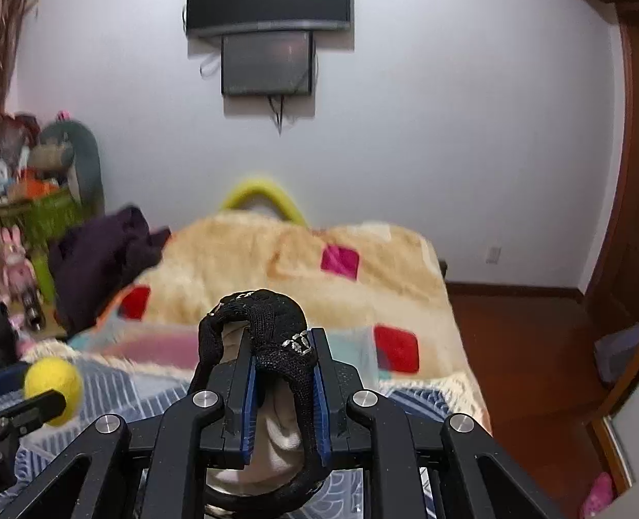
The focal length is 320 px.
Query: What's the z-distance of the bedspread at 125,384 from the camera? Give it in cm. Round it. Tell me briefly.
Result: The bedspread at 125,384 lies at roughly 27 cm from the camera.
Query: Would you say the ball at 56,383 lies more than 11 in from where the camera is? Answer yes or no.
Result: No
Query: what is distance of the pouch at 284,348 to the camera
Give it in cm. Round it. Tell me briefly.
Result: The range from the camera to the pouch at 284,348 is 10 cm.
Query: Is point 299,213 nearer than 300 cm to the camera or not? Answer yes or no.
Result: Yes
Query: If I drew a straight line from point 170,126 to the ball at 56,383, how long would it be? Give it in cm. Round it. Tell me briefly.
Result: Point 170,126 and the ball at 56,383 sit about 151 cm from each other.
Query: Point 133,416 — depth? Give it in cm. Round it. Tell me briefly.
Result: Seen from the camera, point 133,416 lies at a depth of 24 cm.
